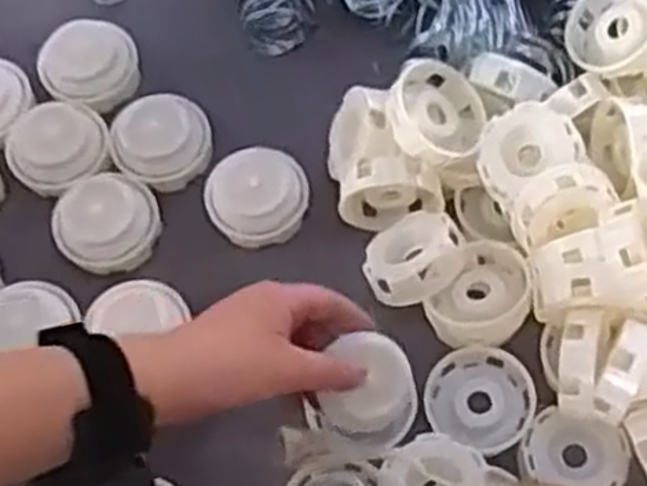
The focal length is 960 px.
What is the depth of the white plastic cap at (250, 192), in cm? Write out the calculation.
Opposite edges: (203, 198), (310, 198)
True size ~ 6.6 cm
Size in pixels = 310 - 203 = 107 px
Depth = focal length * true size / size in pixels = 960 * 6.6 / 107 = 59.2 cm
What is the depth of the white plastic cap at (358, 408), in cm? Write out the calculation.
Opposite edges: (364, 330), (364, 458)
True size ~ 6.9 cm
Size in pixels = 458 - 330 = 128 px
Depth = focal length * true size / size in pixels = 960 * 6.9 / 128 = 51.8 cm
